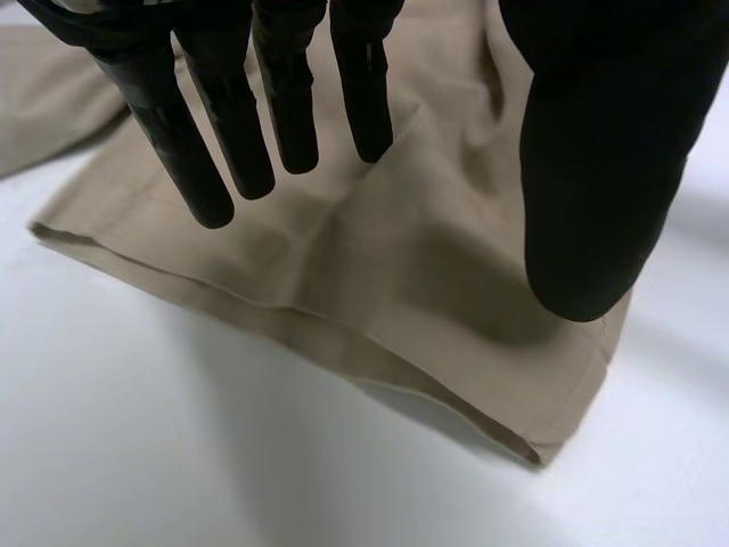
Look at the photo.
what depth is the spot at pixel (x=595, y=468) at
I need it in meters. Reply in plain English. Somewhere near 0.243 m.
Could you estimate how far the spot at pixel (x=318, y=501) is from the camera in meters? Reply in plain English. It's 0.249 m away.
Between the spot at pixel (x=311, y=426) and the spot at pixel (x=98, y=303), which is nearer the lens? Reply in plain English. The spot at pixel (x=311, y=426) is nearer.
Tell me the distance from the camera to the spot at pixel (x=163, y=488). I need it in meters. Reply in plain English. About 0.257 m.
